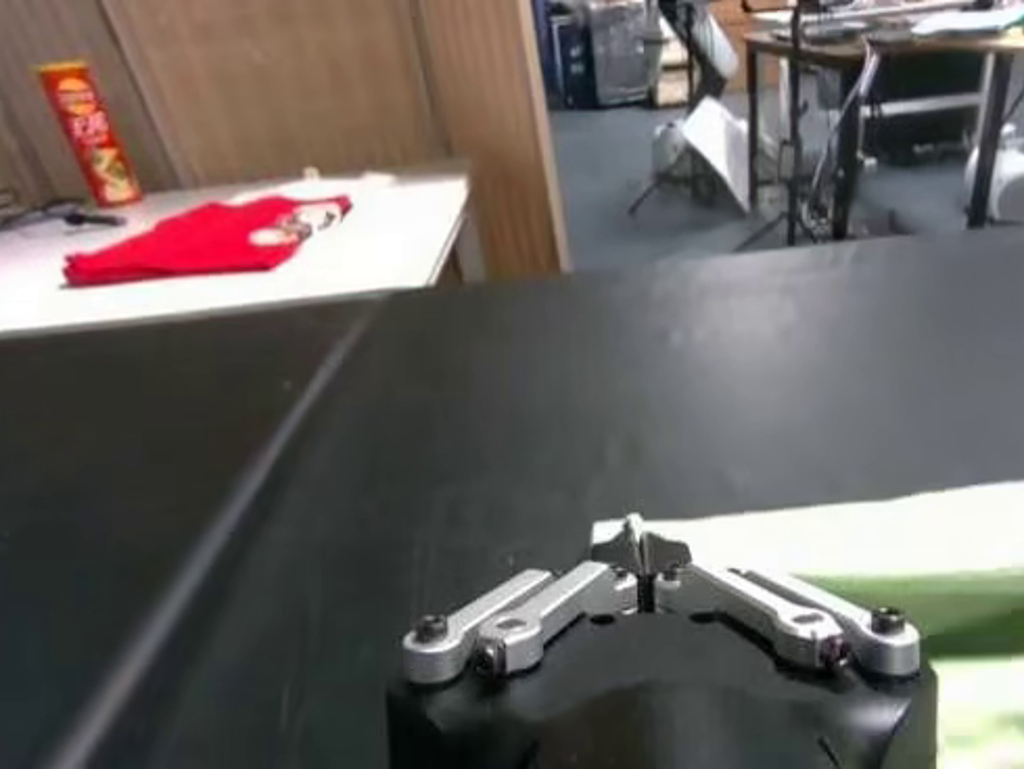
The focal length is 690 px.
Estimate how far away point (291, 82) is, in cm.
123.0
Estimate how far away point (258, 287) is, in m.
0.686
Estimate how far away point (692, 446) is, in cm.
38.7
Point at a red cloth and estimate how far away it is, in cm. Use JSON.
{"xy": [222, 239], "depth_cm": 77.6}
